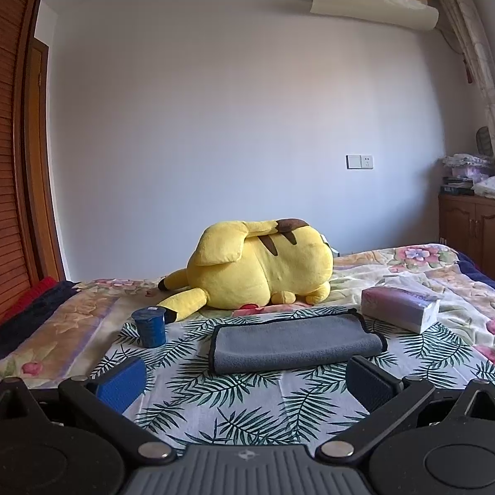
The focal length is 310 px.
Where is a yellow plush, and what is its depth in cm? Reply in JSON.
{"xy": [264, 262], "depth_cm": 79.1}
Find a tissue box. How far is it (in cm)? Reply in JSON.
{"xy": [408, 309], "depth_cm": 54.7}
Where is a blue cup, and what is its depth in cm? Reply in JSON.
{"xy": [149, 319], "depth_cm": 56.3}
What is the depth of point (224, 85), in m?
1.524
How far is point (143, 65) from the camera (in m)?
1.451
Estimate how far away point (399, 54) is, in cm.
143.3
